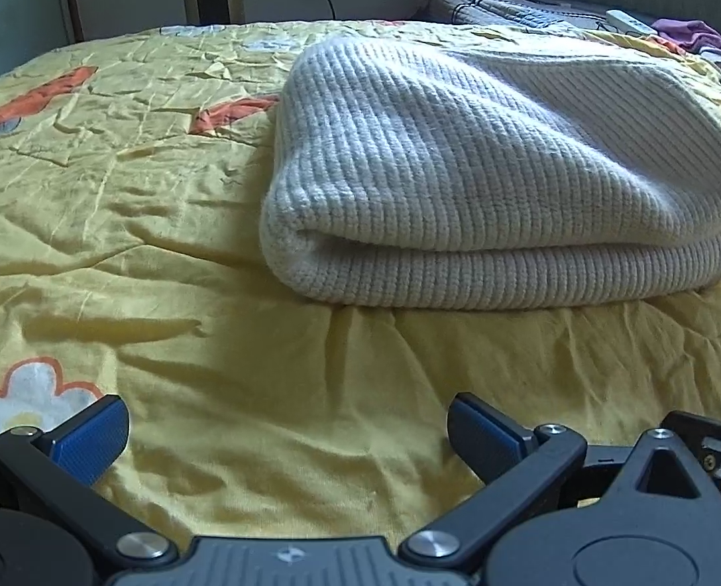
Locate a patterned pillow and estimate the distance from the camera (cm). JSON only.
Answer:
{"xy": [501, 6], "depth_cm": 97.9}

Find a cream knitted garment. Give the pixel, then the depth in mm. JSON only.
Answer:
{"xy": [494, 185], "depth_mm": 183}

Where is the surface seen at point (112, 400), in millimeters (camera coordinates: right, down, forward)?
(-69, 31, 125)

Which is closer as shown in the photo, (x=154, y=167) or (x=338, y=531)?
(x=338, y=531)

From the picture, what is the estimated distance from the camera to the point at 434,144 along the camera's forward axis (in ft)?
0.620

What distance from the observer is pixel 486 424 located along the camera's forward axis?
0.120 meters

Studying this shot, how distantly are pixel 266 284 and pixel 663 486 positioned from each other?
0.168m

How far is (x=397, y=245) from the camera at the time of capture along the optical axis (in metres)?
0.187

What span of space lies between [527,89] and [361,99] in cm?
12.2

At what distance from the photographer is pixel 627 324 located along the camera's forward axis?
0.204m

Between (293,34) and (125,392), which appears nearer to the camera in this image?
(125,392)

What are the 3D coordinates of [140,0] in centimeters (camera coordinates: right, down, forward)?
(-66.1, -92.5, 125.2)

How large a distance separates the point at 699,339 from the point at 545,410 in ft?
0.333

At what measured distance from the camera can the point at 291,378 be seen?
0.565ft

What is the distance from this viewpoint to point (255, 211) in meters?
0.254

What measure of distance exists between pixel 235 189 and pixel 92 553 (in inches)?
9.44

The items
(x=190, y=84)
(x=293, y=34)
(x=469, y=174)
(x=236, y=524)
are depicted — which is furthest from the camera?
(x=293, y=34)

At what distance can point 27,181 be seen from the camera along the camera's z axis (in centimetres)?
28.3

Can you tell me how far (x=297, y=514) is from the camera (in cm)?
13.2

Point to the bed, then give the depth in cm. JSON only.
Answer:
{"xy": [44, 251], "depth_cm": 22.3}

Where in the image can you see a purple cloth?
(690, 34)
